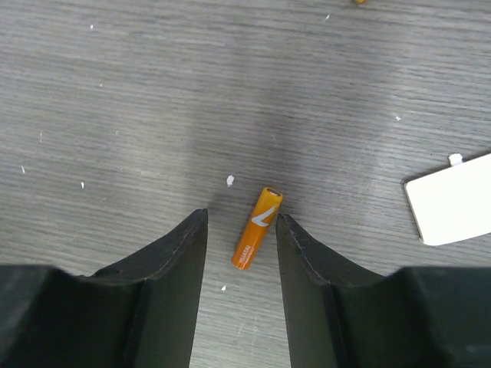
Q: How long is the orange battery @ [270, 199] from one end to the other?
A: 44 mm
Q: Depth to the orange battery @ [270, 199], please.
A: 142 mm
